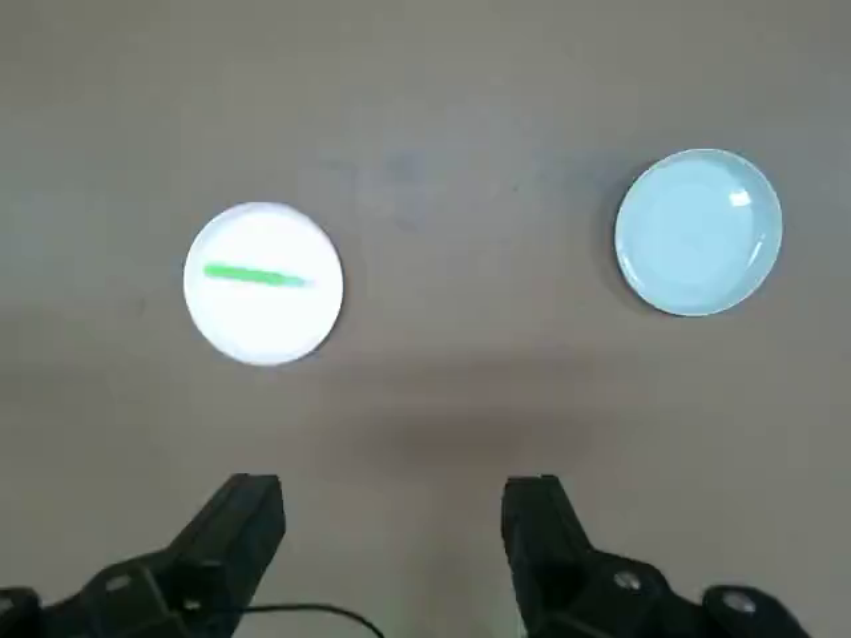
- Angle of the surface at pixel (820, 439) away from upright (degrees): 90
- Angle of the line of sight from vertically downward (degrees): 7
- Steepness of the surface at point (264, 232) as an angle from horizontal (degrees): 3
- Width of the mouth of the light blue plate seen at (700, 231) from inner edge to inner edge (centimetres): 17.1
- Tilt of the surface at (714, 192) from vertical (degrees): 87
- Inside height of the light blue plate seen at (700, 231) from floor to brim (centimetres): 1.3
